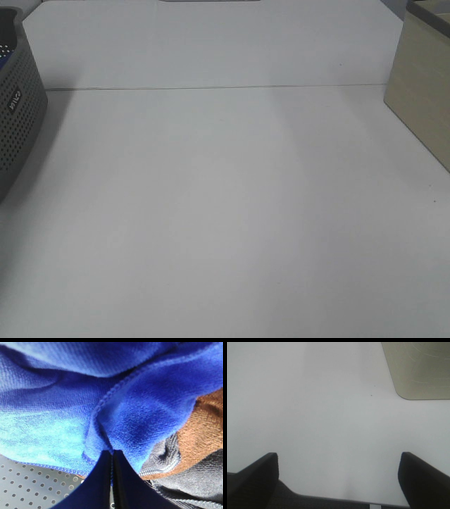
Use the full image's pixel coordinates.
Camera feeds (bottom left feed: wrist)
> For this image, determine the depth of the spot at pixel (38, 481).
about 29.2 centimeters
